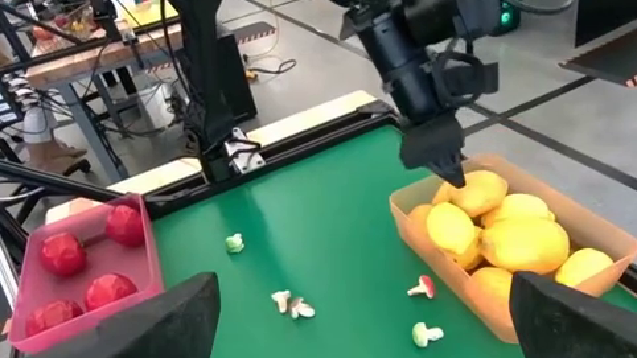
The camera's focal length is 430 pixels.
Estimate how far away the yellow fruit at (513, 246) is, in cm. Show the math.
Real size ~ 9.7 cm
Opposite edges: (481, 246), (568, 246)
Size in pixels = 568 - 481 = 87 px
Distance from the camera = focal length * real size / size in pixels = 430 * 9.7 / 87 = 47.9 cm
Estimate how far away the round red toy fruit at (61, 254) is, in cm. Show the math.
Real size ~ 7.3 cm
Opposite edges: (52, 235), (72, 275)
Size in pixels = sqrt((72 - 52)**2 + (275 - 235)**2) = 45 px
Distance from the camera = focal length * real size / size in pixels = 430 * 7.3 / 45 = 69.8 cm
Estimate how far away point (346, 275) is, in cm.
60.6
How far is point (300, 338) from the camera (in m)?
0.54
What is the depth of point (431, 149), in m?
0.42
